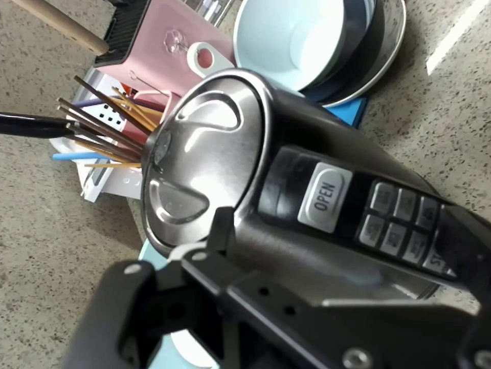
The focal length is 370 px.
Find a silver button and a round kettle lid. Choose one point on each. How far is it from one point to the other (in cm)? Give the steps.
Silver button: pixel (373, 224), depth ≈ 16.4 cm
Round kettle lid: pixel (207, 141), depth ≈ 20.8 cm
Gap across the image ≈ 9.0 cm
Depth gap = 20.8 - 16.4 = 4.4 cm
Distance = sqrt(gap across the image^2 + depth gap^2) = sqrt(9.0^2 + 4.4^2) = 10.0 cm
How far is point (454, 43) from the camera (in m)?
0.402
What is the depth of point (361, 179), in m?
0.166
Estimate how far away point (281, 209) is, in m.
0.168
